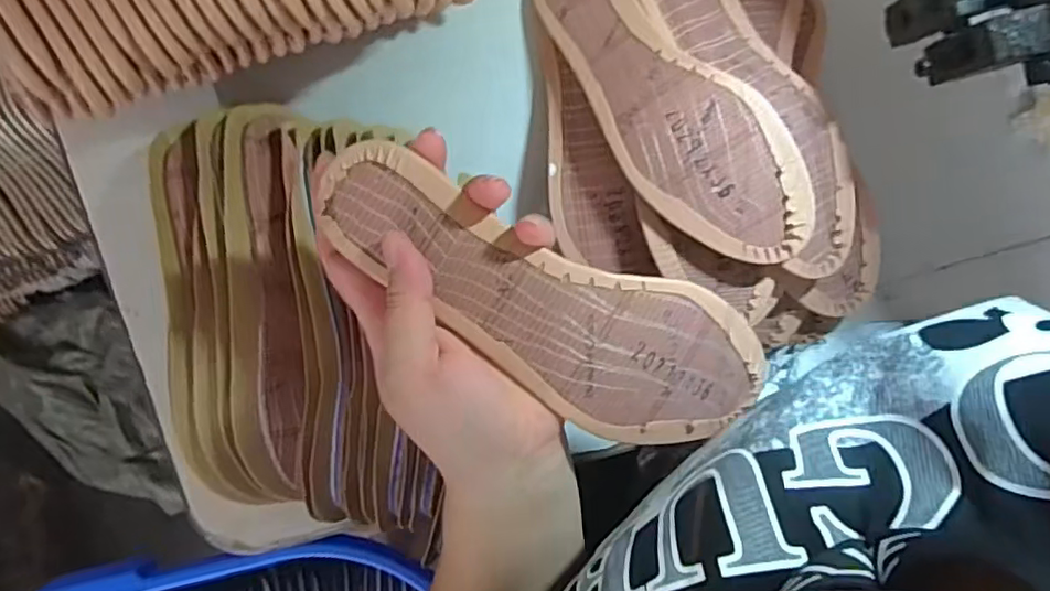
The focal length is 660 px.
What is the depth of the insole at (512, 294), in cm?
29.4
